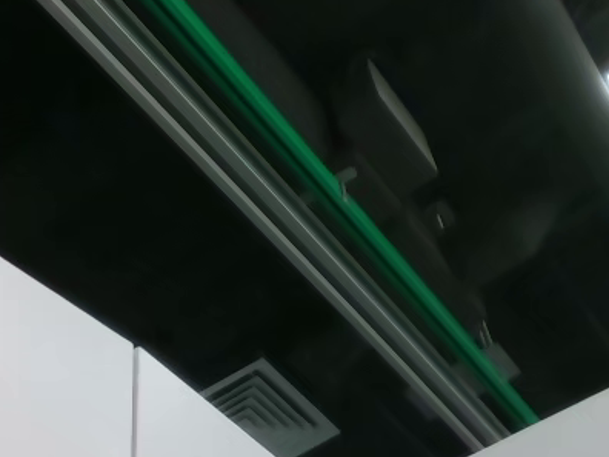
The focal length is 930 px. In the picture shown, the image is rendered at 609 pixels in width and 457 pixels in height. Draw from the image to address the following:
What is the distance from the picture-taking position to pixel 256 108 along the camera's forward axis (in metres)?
2.354

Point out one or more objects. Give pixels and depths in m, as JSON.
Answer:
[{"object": "green rail", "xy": [232, 99], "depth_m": 2.333}]

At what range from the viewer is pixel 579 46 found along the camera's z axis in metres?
2.621

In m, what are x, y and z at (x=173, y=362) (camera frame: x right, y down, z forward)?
(-0.400, 0.408, 2.888)

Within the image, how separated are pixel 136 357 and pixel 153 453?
9.9 centimetres

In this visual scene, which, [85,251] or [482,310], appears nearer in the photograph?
[85,251]

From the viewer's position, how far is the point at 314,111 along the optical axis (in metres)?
2.568

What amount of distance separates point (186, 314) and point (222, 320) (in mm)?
107

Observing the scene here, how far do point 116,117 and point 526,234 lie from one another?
1.435 metres

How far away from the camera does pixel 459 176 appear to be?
284.1 centimetres

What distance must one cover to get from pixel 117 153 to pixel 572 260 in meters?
1.616

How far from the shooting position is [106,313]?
2.722 m

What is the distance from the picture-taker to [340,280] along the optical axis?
263.0 cm

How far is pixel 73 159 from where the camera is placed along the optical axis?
2.354 metres

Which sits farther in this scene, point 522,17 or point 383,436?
point 383,436

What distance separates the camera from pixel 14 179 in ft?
7.794

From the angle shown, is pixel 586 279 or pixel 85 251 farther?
pixel 586 279

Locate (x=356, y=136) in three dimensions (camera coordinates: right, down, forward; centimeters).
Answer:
(14.3, -25.6, 258.3)
